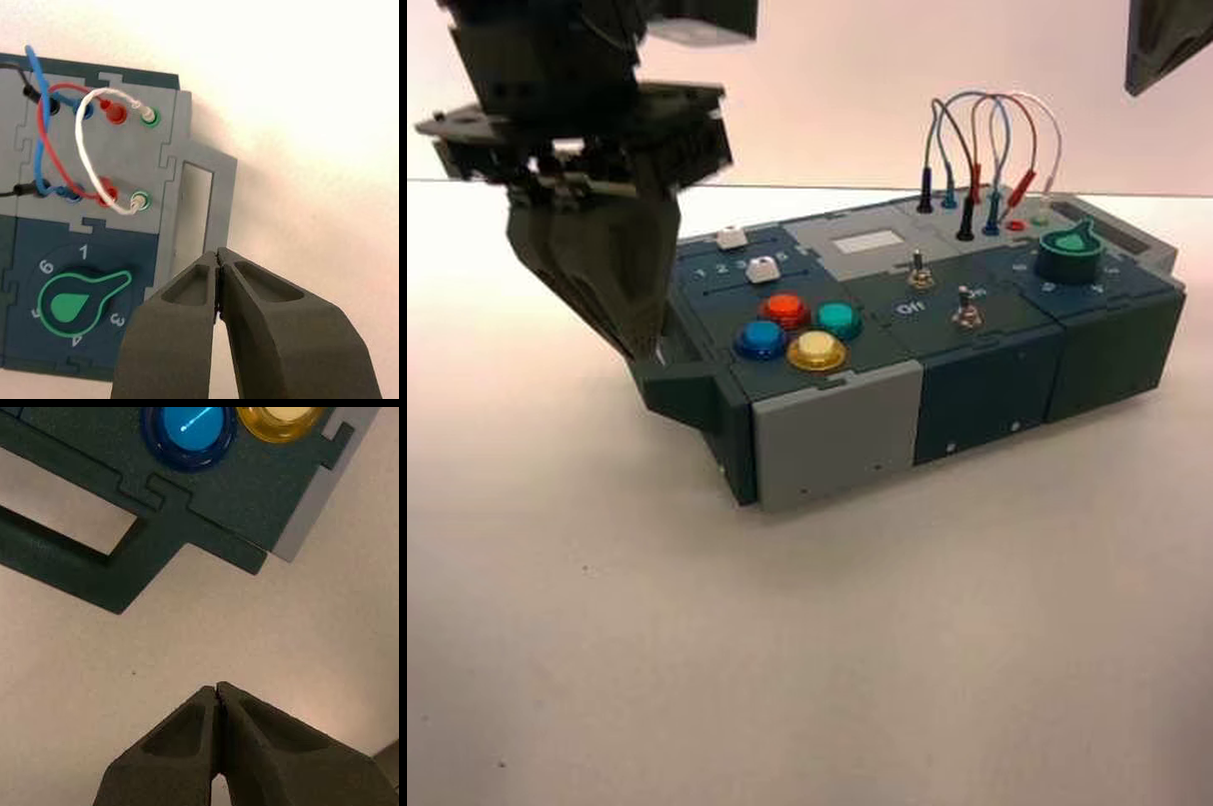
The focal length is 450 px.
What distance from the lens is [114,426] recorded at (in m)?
0.151

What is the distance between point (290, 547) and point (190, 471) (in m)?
0.049

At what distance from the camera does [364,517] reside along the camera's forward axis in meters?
0.273

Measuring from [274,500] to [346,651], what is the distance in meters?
0.163

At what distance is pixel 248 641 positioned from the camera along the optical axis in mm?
283

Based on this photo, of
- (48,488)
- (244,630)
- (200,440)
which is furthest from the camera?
(244,630)

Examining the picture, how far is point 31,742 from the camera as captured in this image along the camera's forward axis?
0.903 ft

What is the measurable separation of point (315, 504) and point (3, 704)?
0.211 meters

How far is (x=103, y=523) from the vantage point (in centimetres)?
24.6

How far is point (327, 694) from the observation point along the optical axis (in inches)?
12.09

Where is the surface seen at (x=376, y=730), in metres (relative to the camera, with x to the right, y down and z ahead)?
(0.129, 0.091, 0.326)

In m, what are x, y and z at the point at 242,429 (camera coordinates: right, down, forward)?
(0.015, -0.062, 0.160)

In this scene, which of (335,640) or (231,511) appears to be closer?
(231,511)

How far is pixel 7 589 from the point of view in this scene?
24.4 centimetres

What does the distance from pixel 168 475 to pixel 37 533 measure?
0.051m

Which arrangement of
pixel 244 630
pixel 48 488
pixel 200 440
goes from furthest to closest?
pixel 244 630 → pixel 48 488 → pixel 200 440

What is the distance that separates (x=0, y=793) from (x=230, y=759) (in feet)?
0.749

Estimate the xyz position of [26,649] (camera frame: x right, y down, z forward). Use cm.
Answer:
(-10.1, 2.5, 25.7)

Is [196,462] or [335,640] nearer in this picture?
[196,462]

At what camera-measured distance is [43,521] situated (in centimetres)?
24.0

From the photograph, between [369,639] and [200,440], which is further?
[369,639]

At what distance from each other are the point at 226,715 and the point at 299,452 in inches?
4.04

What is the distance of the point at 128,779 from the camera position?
3.04 inches
